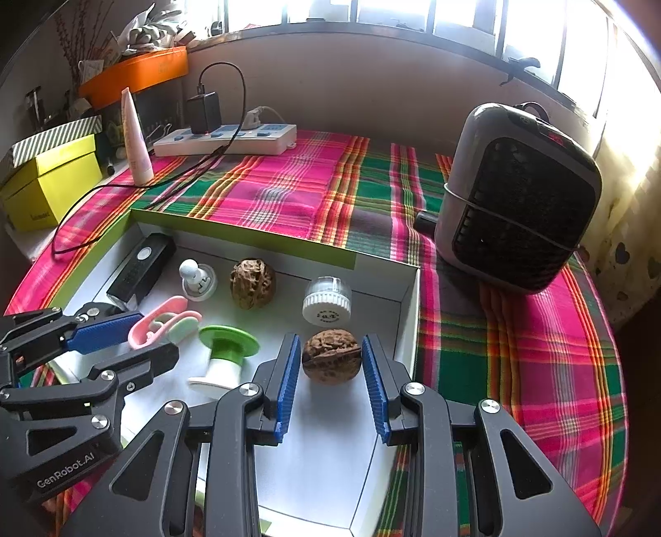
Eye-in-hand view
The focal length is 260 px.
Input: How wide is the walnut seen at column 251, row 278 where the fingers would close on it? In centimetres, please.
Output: 3 cm
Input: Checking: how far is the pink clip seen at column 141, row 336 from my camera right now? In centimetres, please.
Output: 12 cm
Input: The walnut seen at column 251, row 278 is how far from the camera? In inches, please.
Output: 5 in
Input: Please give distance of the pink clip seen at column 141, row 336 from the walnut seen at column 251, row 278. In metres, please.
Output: 0.08 m
